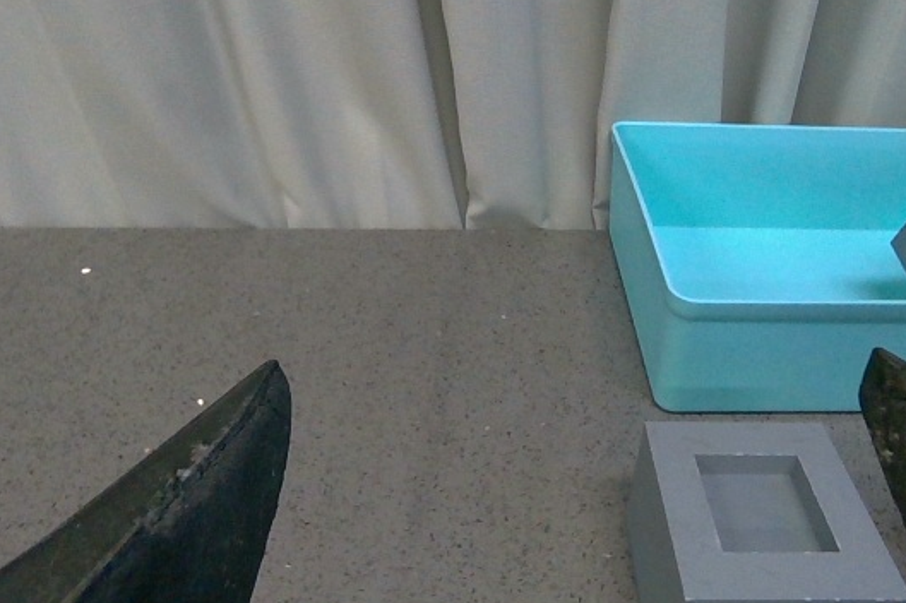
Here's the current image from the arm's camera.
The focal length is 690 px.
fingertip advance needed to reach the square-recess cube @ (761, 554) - 0.099 meters
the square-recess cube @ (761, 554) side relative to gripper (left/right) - right
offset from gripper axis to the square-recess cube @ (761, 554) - right 0.095 meters and down 0.179 meters
